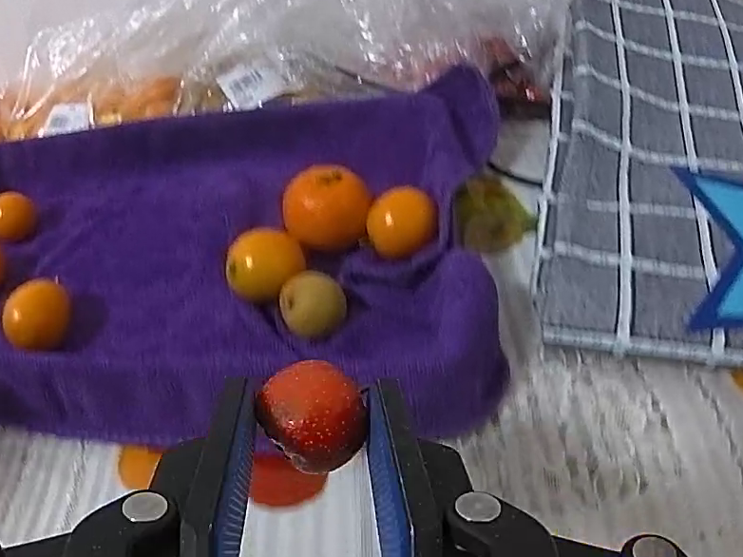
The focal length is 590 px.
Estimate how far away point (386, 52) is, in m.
0.379
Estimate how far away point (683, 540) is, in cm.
14.3
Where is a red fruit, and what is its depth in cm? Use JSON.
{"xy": [312, 412], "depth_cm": 11.1}
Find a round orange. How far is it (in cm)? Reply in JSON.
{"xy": [328, 202], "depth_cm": 26.8}
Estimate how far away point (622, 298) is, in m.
0.202
